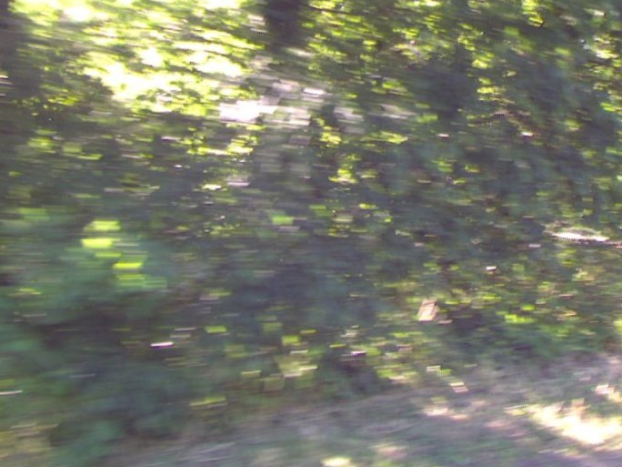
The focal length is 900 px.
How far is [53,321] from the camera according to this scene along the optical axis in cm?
432

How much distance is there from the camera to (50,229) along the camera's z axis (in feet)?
13.7

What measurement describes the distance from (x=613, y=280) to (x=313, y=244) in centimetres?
447

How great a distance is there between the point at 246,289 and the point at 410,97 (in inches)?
61.4

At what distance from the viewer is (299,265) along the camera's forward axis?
455 cm

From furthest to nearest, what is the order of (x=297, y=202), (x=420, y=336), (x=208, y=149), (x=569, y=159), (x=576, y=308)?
1. (x=576, y=308)
2. (x=569, y=159)
3. (x=420, y=336)
4. (x=208, y=149)
5. (x=297, y=202)

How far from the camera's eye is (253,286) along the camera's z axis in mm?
4449

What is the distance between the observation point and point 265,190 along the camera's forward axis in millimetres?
4743

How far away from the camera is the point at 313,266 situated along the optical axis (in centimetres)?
444

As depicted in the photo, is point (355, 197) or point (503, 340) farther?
point (503, 340)

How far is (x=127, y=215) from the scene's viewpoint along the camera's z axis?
500 cm

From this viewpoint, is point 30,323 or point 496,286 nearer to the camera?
point 30,323

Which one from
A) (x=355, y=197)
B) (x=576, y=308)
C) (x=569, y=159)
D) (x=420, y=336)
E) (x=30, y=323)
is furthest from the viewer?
(x=576, y=308)

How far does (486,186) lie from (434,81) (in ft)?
4.31

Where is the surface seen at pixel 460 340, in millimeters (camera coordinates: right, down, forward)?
(1067, 732, 6547)

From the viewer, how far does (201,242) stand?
4.44 meters

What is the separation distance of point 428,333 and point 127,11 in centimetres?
401

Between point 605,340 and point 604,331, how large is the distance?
0.28ft

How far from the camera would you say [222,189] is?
184 inches

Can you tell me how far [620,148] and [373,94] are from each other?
3474 millimetres

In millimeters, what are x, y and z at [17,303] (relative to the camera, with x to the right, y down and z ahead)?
(-1306, 296, 3996)

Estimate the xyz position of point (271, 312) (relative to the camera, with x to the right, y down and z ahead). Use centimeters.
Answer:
(-19, 37, 437)

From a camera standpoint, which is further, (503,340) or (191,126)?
(503,340)
